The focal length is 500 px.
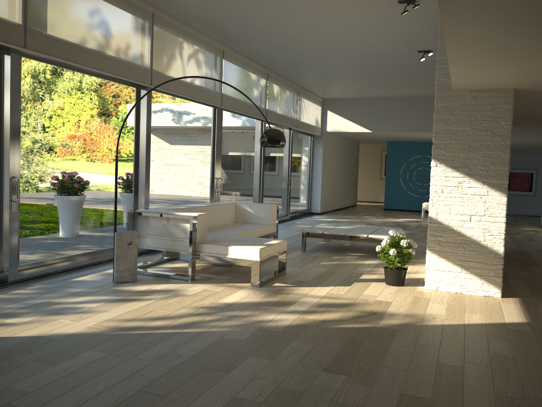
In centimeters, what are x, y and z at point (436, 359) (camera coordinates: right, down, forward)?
(101, 95, 308)

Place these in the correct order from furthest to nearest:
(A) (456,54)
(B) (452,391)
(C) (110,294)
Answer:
(C) (110,294) > (A) (456,54) > (B) (452,391)

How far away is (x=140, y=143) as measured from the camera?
617 centimetres

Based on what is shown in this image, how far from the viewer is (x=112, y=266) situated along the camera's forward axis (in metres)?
5.54

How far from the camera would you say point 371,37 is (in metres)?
7.07

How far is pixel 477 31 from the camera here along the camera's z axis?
2.87 meters

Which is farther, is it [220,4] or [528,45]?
[220,4]

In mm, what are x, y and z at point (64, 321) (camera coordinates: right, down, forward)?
(-1454, 830, 3556)

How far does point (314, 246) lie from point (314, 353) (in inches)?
180

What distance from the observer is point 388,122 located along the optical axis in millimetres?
12574

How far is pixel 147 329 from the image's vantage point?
3.45 metres

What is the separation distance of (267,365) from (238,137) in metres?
6.17

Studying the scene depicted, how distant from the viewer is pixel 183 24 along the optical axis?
6.68 metres

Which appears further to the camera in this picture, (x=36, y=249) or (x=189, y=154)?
(x=189, y=154)

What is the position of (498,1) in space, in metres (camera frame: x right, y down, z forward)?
(1.08, -0.96, 2.38)

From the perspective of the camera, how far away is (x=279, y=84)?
1016 cm

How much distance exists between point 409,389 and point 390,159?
13881 millimetres

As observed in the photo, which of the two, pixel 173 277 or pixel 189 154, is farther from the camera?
pixel 189 154

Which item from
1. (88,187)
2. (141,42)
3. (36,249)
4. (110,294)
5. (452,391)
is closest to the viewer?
(452,391)

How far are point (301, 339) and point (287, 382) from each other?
70 centimetres

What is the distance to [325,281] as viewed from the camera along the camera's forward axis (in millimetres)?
5158

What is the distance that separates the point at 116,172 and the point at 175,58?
8.03 feet

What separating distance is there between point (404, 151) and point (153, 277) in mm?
12242
